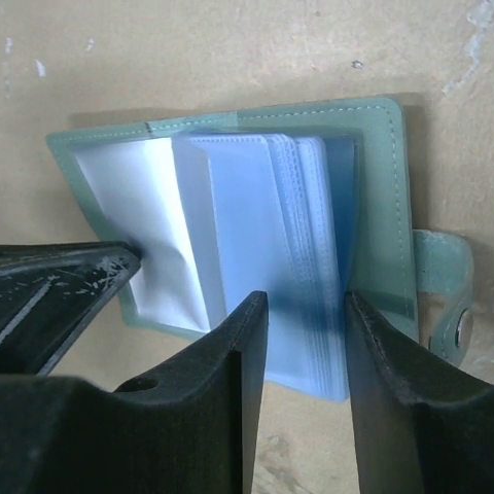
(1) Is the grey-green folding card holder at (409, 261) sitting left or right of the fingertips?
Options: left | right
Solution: right
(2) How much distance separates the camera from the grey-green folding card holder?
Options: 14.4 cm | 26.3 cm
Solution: 14.4 cm
